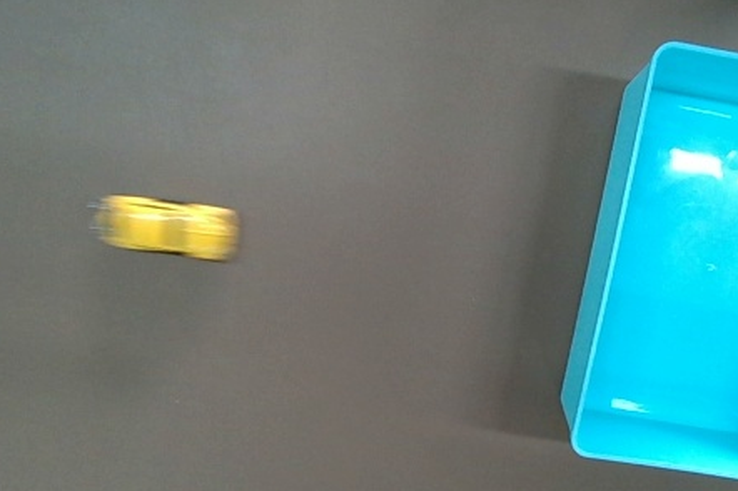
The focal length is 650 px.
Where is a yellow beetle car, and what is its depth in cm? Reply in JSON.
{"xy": [129, 222], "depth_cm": 51.7}
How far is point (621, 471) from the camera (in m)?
0.626
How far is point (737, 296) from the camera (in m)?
0.597
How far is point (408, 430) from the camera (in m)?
0.617
